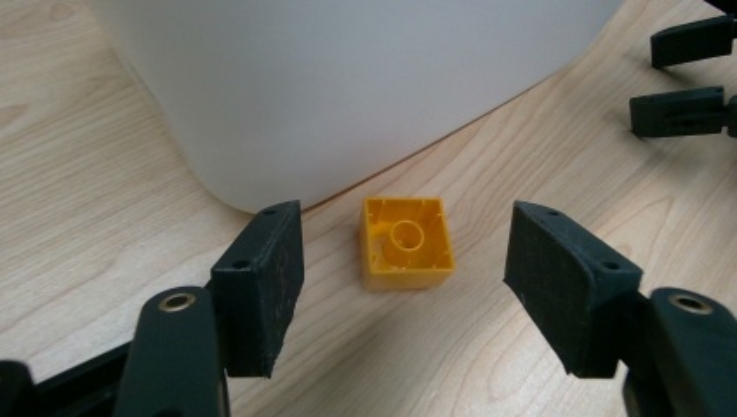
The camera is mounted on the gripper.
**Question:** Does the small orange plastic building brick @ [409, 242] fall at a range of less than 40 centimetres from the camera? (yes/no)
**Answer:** Yes

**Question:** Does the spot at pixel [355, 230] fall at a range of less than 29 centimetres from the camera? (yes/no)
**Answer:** Yes

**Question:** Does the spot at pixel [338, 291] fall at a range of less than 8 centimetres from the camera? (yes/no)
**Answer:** No

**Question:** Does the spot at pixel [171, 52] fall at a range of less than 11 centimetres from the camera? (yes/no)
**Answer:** Yes

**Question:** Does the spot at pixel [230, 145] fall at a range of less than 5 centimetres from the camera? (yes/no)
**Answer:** No

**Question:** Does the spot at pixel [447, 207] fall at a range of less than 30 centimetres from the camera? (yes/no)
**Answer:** Yes

